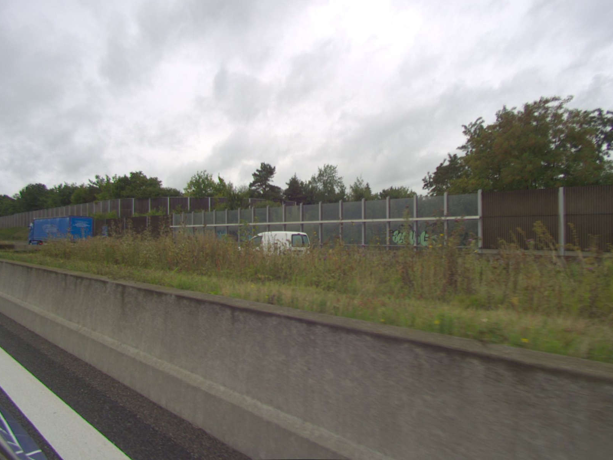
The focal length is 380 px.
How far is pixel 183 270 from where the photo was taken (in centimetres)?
710

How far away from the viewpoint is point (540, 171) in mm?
27008

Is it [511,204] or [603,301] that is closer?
[603,301]

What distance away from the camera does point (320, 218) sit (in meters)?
30.2

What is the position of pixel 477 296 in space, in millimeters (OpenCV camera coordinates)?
(1633, 617, 3661)

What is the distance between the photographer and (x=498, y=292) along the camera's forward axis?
3.75m

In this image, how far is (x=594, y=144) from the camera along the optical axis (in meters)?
25.9

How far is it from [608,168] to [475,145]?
10.2 metres

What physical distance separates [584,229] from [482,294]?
19559 mm

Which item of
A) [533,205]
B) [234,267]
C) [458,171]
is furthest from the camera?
[458,171]

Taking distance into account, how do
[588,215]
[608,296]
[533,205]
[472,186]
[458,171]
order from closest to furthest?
1. [608,296]
2. [588,215]
3. [533,205]
4. [472,186]
5. [458,171]

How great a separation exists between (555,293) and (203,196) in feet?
250

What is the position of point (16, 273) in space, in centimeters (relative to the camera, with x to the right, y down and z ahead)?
(-536, 78, 703)

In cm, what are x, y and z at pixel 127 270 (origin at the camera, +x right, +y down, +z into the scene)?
(-334, 72, 711)

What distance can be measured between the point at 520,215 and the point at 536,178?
25.7ft

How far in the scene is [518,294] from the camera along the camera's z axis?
3.30 meters

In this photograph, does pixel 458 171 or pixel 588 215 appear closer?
pixel 588 215

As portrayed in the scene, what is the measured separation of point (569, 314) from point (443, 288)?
4.64 feet

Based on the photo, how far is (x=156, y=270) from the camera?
7.15m

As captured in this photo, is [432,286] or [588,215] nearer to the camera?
[432,286]

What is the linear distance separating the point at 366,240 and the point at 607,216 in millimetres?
18971

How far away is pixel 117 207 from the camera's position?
7920 cm

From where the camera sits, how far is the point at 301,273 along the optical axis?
544 centimetres
